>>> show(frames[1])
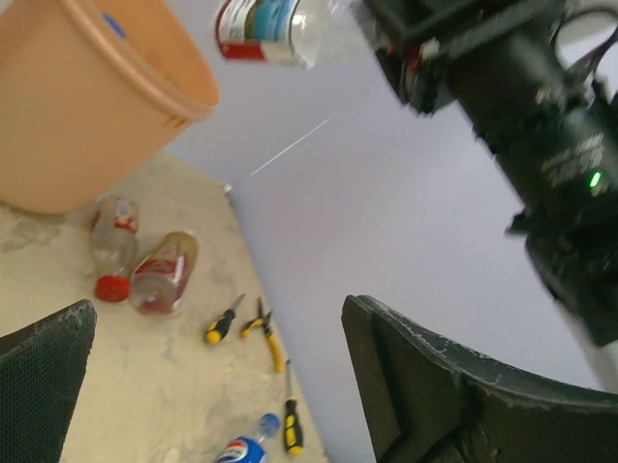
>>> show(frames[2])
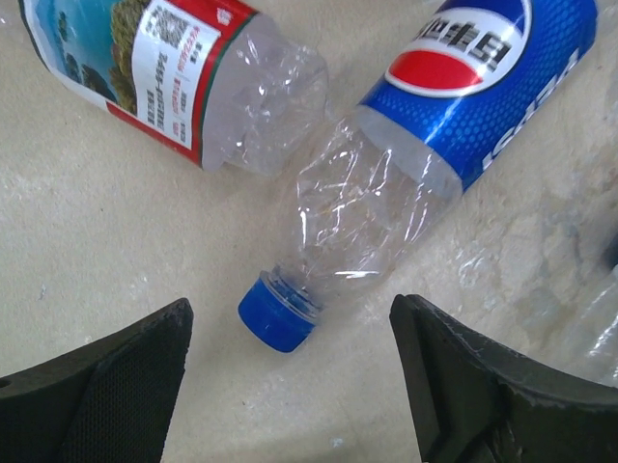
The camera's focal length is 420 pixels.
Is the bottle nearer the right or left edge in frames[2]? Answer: right
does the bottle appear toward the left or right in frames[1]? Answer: left
